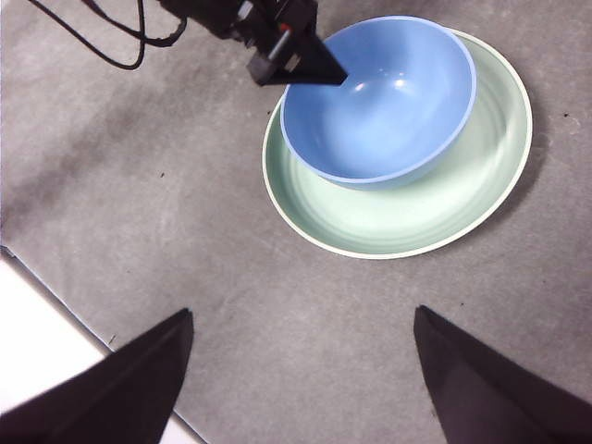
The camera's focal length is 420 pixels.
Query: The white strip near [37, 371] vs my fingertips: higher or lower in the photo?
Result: lower
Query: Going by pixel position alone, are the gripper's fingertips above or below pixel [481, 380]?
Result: above
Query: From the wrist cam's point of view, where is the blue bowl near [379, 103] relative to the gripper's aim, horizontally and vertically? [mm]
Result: right by 63, up by 37
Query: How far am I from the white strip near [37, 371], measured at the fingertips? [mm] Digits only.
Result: 359
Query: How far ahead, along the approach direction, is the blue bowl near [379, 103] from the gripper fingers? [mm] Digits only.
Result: 257
